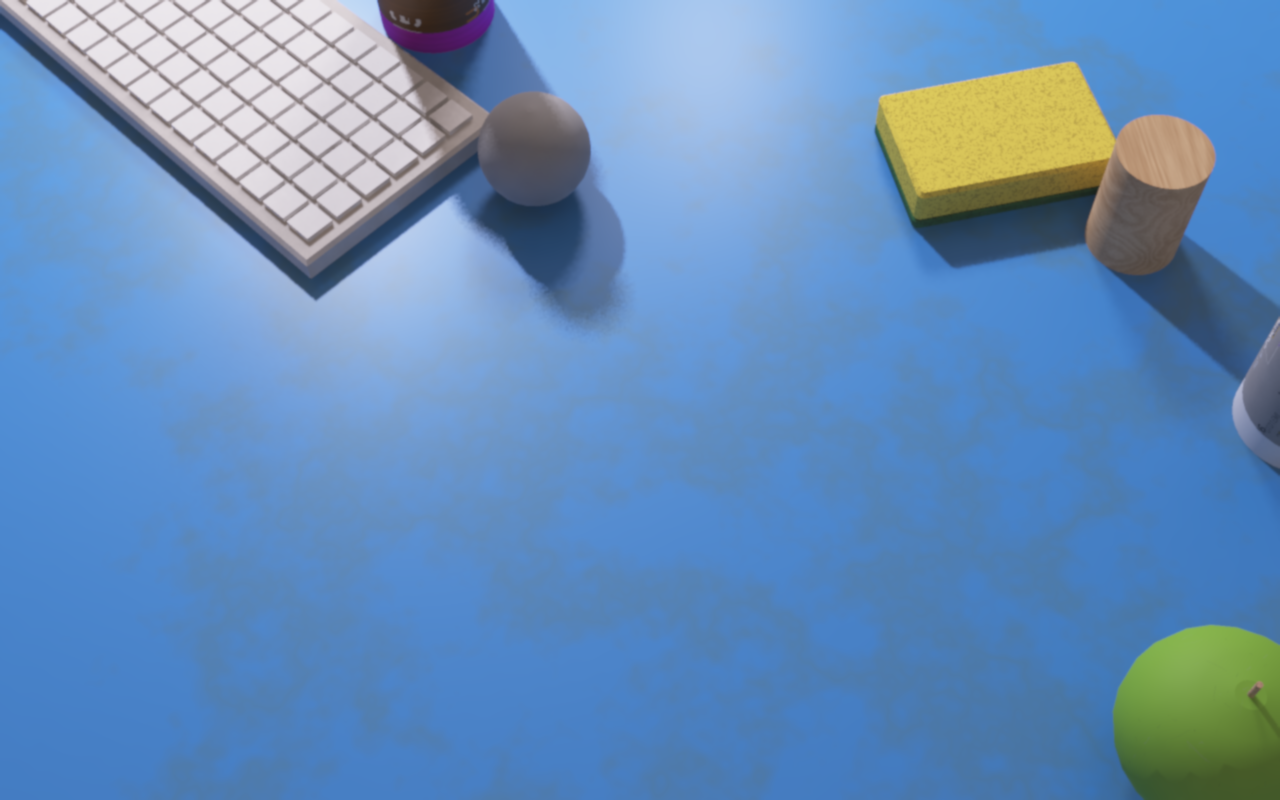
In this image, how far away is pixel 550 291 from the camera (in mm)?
756

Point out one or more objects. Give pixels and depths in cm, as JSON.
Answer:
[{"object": "ball", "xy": [534, 148], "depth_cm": 73.9}, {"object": "sponge", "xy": [994, 144], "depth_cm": 76.5}]

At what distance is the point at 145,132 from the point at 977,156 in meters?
0.43

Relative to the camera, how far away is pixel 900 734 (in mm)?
631

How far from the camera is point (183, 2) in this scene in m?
0.84

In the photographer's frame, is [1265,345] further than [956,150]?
No

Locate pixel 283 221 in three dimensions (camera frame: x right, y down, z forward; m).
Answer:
(-0.178, -0.089, 0.765)

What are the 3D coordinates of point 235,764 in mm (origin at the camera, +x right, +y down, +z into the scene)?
(-167, 150, 631)

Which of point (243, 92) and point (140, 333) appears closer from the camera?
point (140, 333)

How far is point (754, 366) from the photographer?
2.393ft

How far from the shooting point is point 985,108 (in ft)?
2.55

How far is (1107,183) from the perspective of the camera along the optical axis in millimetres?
725

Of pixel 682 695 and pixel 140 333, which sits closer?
pixel 682 695

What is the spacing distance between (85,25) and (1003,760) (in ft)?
2.00

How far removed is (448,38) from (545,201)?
5.38 inches

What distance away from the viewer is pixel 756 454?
70.4cm

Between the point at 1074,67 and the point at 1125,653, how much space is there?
0.31 metres

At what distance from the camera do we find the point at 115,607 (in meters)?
0.67
